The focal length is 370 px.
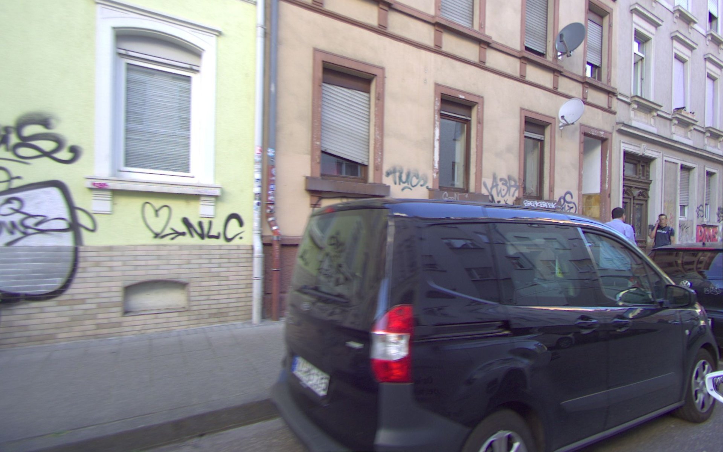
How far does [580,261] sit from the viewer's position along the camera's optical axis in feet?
7.97

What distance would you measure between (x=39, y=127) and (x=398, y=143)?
496 cm

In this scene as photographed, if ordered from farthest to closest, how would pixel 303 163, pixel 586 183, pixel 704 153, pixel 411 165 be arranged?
pixel 704 153 > pixel 586 183 > pixel 411 165 > pixel 303 163

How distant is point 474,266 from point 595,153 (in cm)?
1066

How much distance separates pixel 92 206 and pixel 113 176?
42 centimetres

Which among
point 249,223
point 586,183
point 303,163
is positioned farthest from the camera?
point 586,183

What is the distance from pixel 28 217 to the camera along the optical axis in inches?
162

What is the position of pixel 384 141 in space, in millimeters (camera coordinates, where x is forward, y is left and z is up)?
(6553, -356, 1481)

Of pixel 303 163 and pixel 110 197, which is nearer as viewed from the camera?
pixel 110 197

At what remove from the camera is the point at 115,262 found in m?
4.47

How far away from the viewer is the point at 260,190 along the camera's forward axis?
17.9 ft

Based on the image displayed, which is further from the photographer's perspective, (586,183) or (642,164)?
(642,164)

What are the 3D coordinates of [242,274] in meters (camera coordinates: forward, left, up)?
(5.26, 1.72, -0.62)

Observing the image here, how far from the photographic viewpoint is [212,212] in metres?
5.12

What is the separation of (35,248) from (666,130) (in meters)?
16.3

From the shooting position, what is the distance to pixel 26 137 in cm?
407

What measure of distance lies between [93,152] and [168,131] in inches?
37.9

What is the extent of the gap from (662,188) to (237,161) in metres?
13.7

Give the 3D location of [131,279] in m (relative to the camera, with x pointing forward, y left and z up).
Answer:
(4.58, 2.87, -0.60)

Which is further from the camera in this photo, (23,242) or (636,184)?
(636,184)

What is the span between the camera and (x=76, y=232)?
4.30 metres

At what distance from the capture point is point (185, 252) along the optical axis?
4.88m

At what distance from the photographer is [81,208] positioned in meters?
4.32
